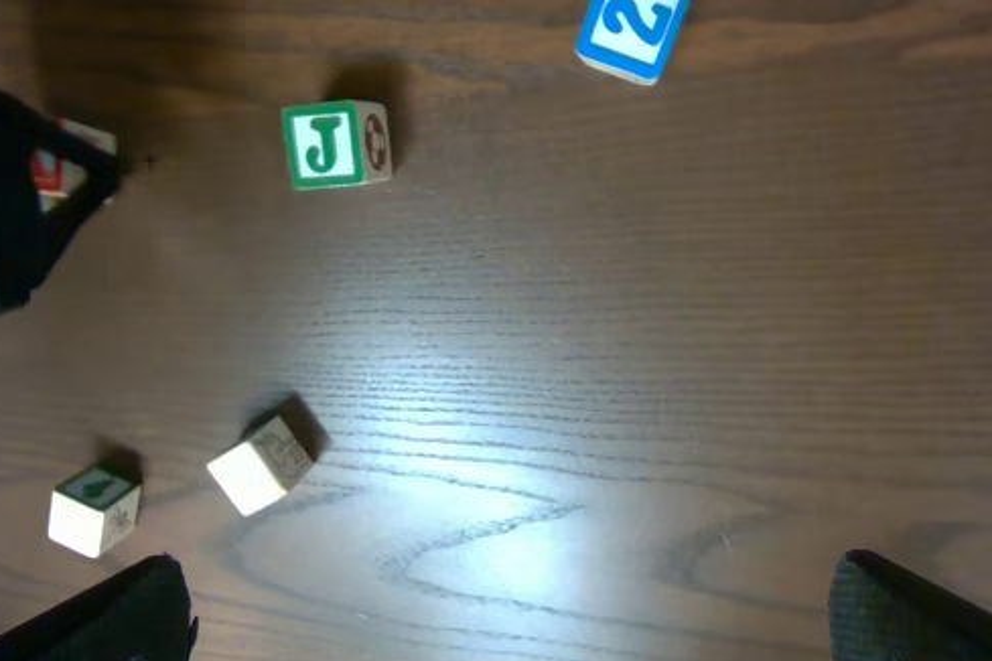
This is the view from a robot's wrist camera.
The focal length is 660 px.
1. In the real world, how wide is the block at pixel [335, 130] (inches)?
~1.5 inches
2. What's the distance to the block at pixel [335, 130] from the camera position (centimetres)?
~23.8 centimetres
